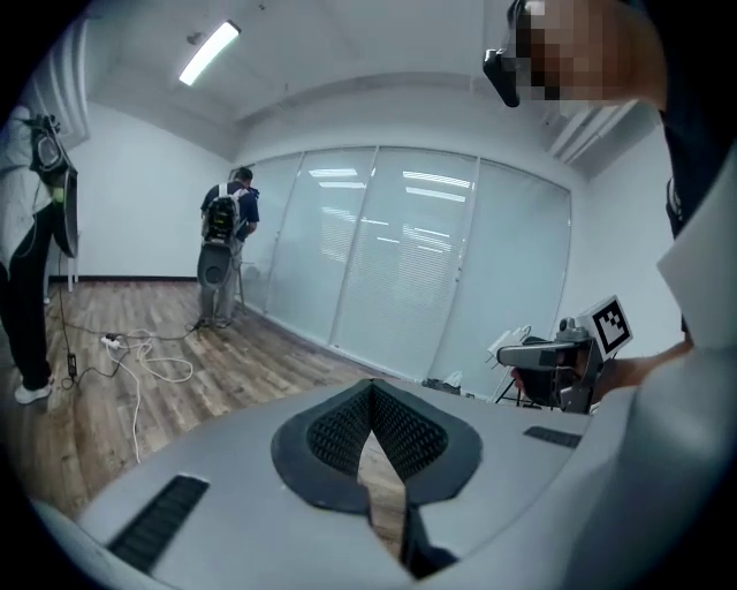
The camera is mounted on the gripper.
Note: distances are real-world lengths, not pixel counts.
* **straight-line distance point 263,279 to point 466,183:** 2.8 meters.
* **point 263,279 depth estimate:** 2.3 meters.
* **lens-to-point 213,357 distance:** 1.1 meters.
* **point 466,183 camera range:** 1.4 meters.
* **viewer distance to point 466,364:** 1.5 meters.
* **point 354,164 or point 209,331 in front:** Point 209,331.
